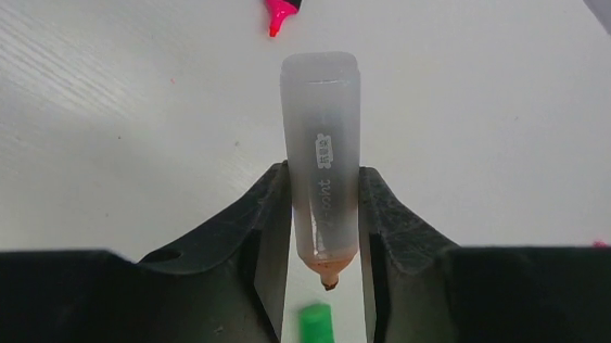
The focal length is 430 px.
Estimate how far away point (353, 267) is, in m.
0.358
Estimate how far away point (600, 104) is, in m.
0.543
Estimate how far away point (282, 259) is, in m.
0.119
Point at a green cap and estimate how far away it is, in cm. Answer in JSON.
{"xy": [314, 317], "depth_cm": 32.5}
